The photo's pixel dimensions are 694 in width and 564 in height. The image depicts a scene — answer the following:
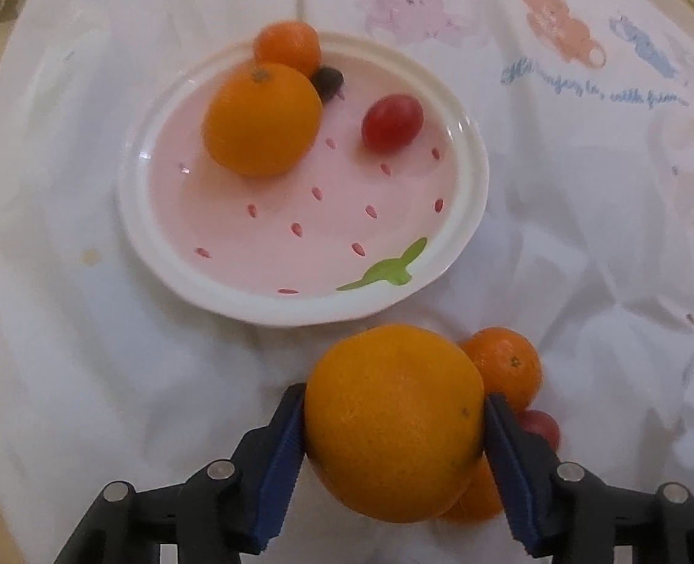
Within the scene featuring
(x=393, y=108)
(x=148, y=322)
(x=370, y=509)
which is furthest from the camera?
(x=393, y=108)

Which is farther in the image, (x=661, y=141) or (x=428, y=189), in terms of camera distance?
(x=661, y=141)

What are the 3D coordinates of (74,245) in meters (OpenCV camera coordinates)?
(-0.136, -0.020, 0.150)

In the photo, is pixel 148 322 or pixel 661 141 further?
pixel 661 141

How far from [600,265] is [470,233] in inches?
3.94

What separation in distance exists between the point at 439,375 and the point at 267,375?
89 millimetres

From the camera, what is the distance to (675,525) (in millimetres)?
41

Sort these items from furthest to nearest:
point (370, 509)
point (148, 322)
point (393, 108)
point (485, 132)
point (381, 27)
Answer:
point (381, 27) > point (485, 132) > point (393, 108) > point (148, 322) > point (370, 509)

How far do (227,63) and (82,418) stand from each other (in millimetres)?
214

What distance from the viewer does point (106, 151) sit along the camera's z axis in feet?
0.572

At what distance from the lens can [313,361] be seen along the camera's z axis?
0.168m

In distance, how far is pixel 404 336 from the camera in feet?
0.363

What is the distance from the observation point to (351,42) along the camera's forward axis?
0.706 ft

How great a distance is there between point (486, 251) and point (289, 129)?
4.77 inches

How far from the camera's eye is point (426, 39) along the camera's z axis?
248 millimetres

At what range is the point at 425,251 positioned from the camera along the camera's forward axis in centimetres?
17.6

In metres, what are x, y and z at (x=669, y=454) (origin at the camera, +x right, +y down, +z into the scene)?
(0.194, 0.105, 0.148)

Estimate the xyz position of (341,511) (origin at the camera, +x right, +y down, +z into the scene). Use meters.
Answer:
(-0.005, 0.100, 0.142)

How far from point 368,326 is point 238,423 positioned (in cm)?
7.5

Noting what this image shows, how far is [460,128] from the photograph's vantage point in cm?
20.3

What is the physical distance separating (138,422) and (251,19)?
0.279 m

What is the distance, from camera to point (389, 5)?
25.8 centimetres
